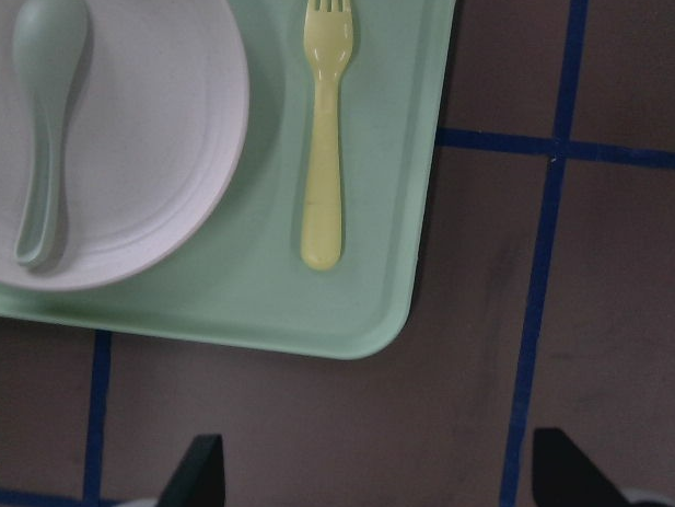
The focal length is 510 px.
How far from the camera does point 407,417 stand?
0.29 metres

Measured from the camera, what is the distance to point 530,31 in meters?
0.28

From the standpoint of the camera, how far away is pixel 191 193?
10.71 inches

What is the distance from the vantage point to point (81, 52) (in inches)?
10.33

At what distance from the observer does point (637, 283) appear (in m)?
0.29

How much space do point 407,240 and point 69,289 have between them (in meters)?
0.18

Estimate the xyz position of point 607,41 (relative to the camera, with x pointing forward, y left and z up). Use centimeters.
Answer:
(27.6, -14.7, 11.5)

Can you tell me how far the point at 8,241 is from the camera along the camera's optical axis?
0.904 feet

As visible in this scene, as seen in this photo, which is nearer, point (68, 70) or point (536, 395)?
point (68, 70)

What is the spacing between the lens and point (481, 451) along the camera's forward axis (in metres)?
0.29

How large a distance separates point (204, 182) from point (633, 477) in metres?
0.30

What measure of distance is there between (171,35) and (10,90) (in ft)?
0.30

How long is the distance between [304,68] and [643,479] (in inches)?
12.03

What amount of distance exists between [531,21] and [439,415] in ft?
0.73

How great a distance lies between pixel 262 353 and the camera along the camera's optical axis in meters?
0.29

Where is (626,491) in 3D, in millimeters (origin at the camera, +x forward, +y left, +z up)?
(296, -170, -140)

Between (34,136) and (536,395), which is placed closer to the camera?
(34,136)

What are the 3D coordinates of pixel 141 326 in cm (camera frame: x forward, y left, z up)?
(27.6, 10.7, -4.0)

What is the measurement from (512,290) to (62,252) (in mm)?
248

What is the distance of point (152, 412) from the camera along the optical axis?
0.29 metres
